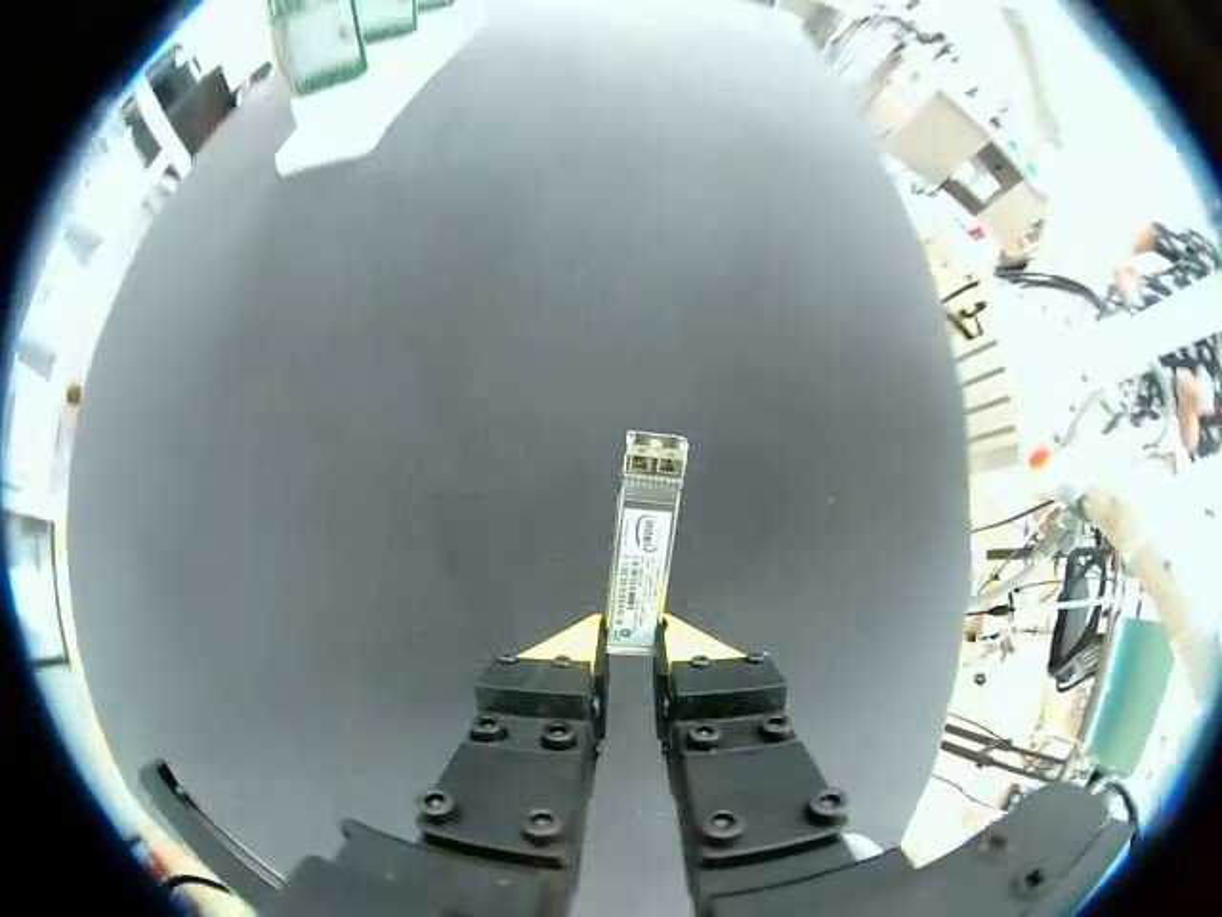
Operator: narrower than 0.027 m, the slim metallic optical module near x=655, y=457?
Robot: Yes.
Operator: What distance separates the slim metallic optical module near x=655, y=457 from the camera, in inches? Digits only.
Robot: 3.6
